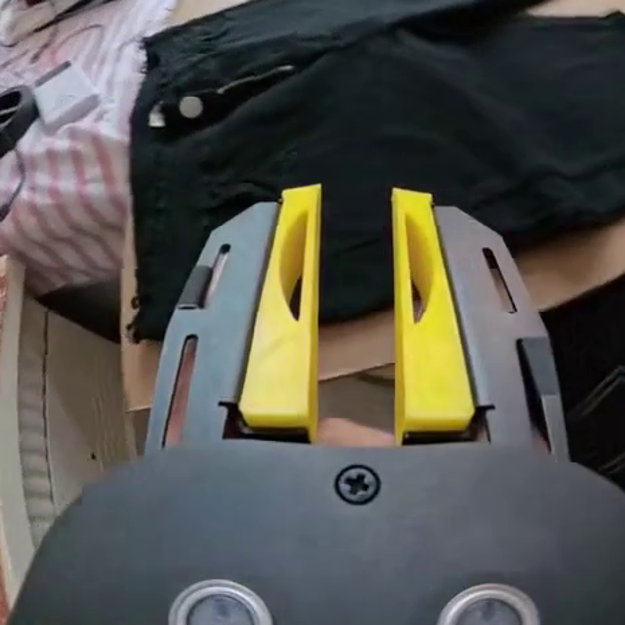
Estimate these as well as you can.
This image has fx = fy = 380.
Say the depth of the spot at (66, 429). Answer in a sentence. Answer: From the look of it, the spot at (66, 429) is 24.4 in from the camera.
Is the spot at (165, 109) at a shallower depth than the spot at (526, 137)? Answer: no
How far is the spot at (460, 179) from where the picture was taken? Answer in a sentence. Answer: The z-distance from the camera to the spot at (460, 179) is 13.1 in.
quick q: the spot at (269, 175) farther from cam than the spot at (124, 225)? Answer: no
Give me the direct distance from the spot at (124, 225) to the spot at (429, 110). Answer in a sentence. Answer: A straight line from the spot at (124, 225) to the spot at (429, 110) would be 19.2 in long.
